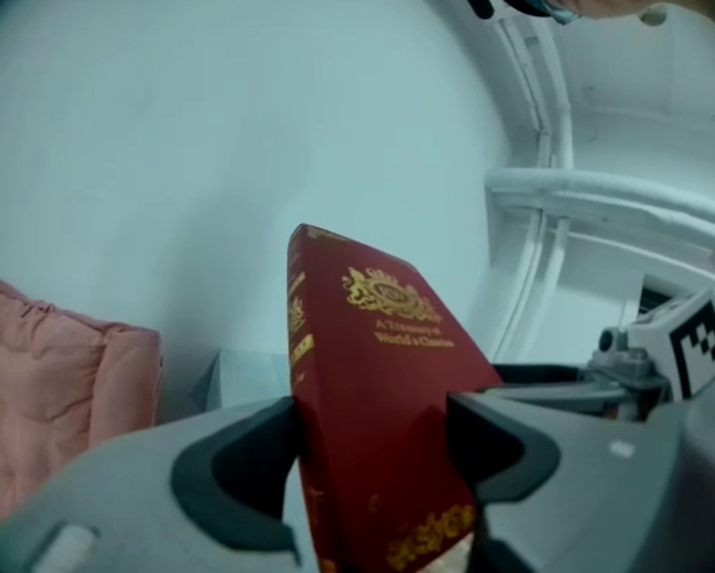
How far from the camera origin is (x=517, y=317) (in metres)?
1.14

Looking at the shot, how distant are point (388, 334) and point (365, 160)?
0.74 meters

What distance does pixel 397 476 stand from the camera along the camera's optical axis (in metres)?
0.06

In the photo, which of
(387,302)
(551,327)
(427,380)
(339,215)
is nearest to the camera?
(427,380)

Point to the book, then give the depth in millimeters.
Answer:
(378, 430), 70 millimeters

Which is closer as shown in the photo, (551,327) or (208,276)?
(208,276)

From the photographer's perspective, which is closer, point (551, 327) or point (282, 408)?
point (282, 408)

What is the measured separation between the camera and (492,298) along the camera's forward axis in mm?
1476

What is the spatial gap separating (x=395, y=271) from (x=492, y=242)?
1.69 meters

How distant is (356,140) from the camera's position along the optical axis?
0.64 m

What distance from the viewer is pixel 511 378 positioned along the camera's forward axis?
0.15m

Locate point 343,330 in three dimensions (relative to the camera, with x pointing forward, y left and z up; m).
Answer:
(0.104, 0.007, -0.023)

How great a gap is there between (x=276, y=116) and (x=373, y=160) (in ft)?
1.19

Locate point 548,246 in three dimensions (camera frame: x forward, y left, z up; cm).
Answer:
(110.2, -132.4, 29.6)

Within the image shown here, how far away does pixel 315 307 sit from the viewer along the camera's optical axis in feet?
0.35

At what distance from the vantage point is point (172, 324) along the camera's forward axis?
459 millimetres

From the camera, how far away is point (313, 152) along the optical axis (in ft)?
1.88
